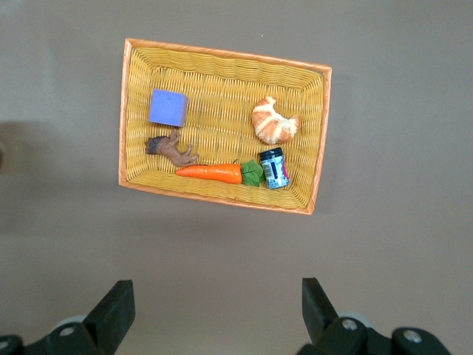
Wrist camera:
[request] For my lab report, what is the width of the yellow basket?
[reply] 392mm
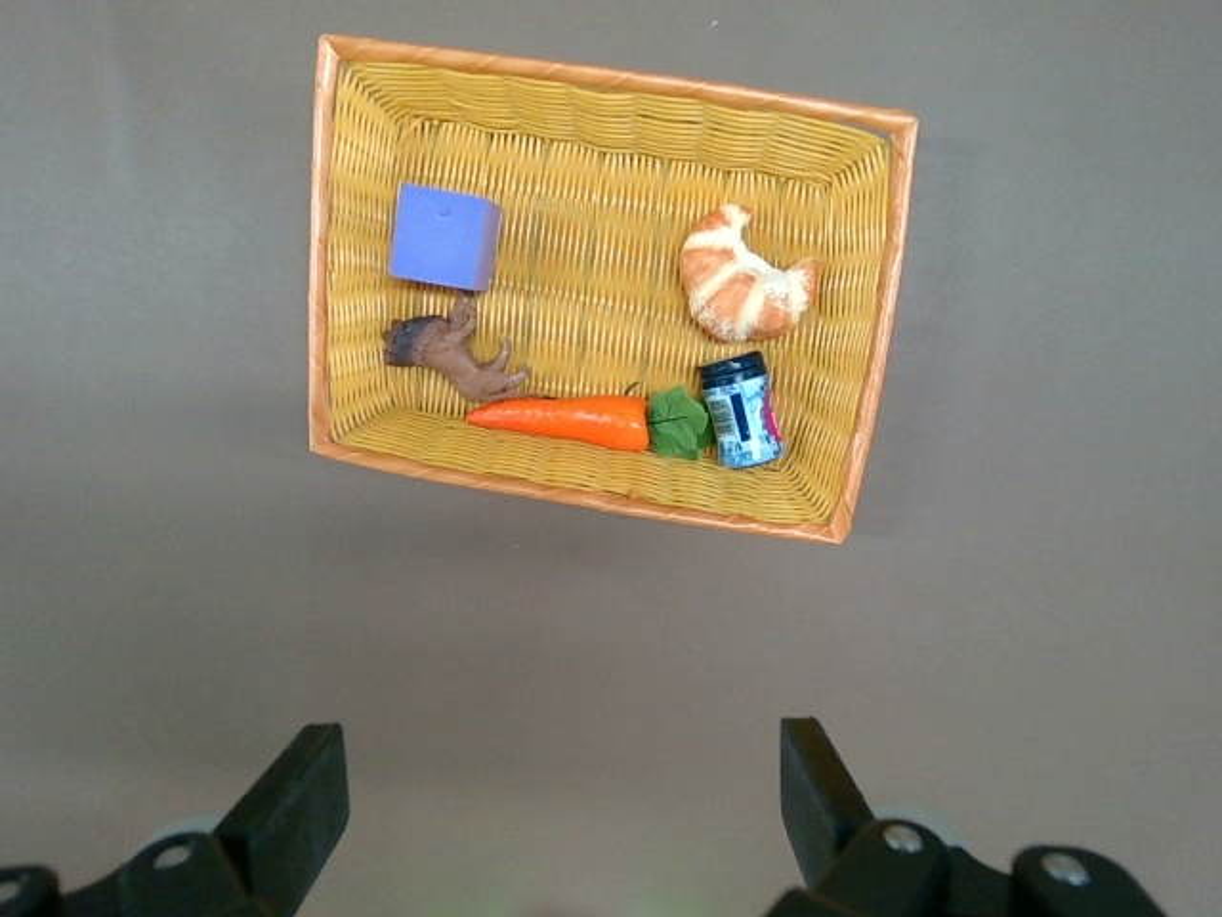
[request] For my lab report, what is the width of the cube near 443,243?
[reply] 69mm
